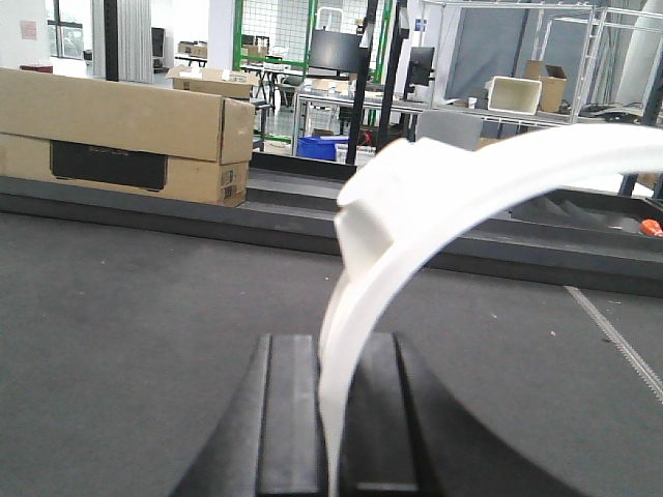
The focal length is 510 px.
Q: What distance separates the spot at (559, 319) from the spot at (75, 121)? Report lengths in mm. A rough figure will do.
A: 977 mm
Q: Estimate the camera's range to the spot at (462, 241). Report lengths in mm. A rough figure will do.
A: 1004 mm
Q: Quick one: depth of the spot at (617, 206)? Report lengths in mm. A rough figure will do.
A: 1926 mm
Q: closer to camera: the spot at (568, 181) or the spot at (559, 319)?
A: the spot at (568, 181)
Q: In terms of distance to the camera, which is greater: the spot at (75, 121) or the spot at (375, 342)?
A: the spot at (75, 121)
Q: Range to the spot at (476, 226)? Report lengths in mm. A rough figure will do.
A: 1175 mm
